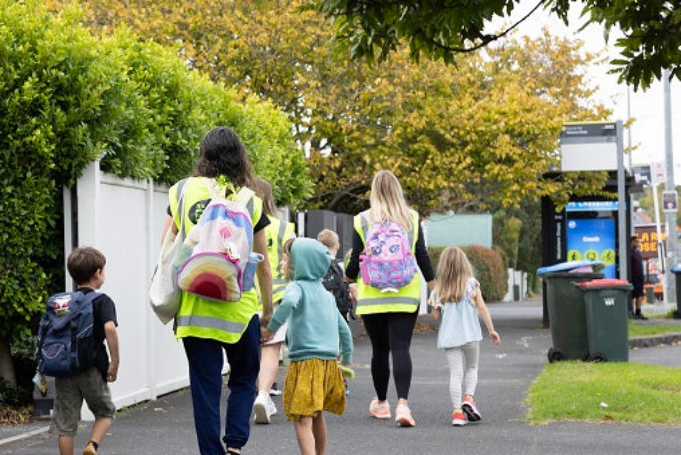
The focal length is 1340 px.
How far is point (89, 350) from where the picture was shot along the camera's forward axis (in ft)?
24.5

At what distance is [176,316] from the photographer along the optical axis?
713cm

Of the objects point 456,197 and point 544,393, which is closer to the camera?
point 544,393

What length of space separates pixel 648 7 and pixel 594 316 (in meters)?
10.7

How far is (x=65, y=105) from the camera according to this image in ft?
33.8

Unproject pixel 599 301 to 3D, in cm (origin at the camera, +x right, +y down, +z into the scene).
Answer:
(301, 86, 1565)

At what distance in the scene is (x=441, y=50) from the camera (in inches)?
223

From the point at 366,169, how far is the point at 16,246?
631 inches

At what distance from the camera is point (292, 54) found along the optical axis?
81.4 ft

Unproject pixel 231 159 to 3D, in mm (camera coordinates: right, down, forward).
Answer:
(-589, -369, 7208)

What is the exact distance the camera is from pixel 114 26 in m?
26.8

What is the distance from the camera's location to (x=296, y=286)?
24.7 ft

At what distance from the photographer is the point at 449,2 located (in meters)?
5.33

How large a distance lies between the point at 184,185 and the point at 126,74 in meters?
4.35

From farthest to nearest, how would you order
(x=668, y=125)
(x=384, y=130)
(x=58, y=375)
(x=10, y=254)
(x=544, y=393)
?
(x=668, y=125), (x=384, y=130), (x=544, y=393), (x=10, y=254), (x=58, y=375)

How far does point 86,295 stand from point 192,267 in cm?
97

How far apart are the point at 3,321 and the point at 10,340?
0.29 metres

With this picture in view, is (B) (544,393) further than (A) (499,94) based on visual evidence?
No

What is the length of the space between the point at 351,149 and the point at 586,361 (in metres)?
10.3

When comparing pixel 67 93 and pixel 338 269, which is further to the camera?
pixel 338 269

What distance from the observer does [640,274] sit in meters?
27.7

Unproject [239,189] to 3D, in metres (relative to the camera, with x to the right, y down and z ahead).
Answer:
(-0.55, -0.20, 7.23)

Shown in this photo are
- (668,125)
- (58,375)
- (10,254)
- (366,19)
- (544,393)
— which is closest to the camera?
(366,19)
